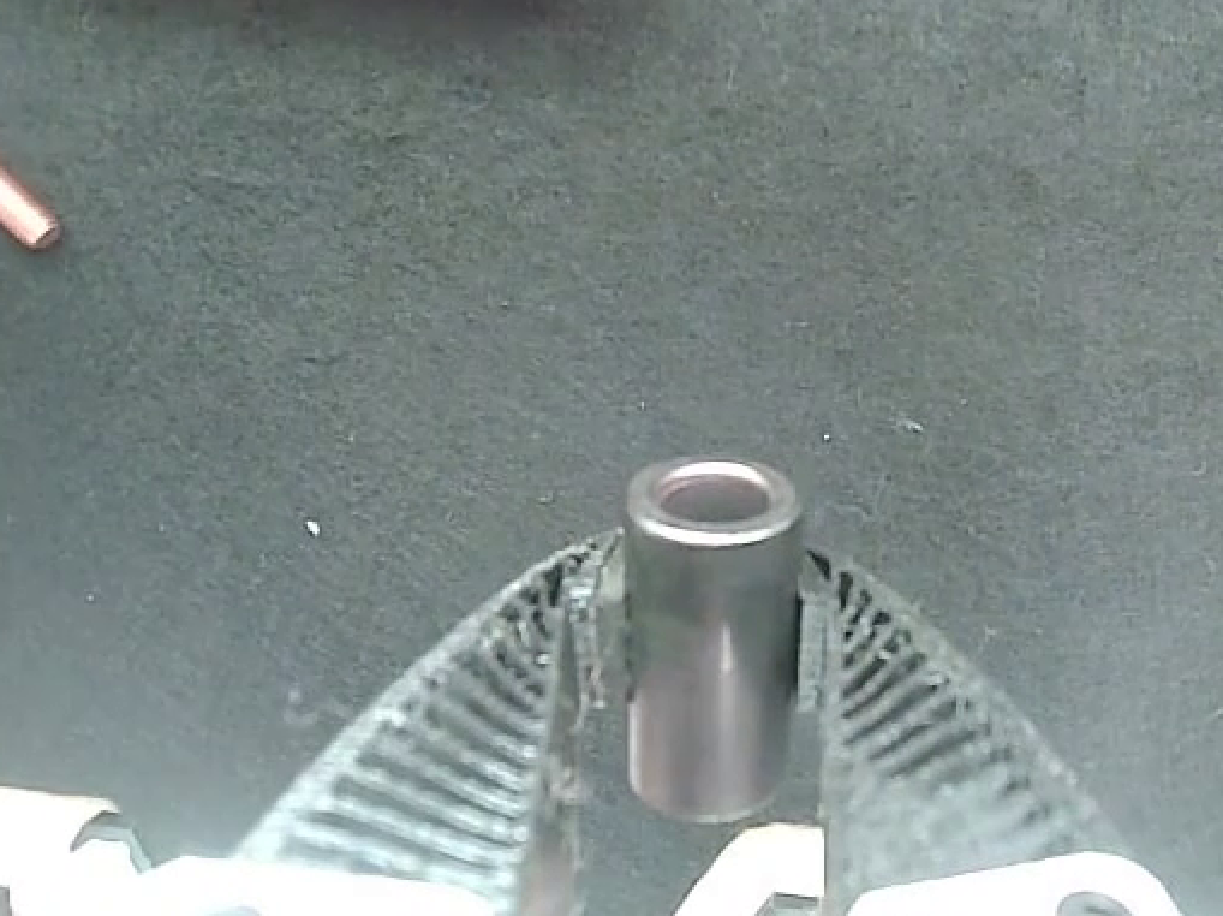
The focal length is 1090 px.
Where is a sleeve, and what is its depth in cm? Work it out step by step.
Pixel: (705, 645)
Endpoints: (628, 640), (798, 640)
Apparent span = 798 - 628 = 170 px
Actual span ≈ 1.9 cm
Distance = focal length · actual span / apparent span = 1090 · 1.9 / 170 = 12.2 cm
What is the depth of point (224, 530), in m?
0.282
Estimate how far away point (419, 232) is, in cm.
26.7
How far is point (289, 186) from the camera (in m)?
0.270
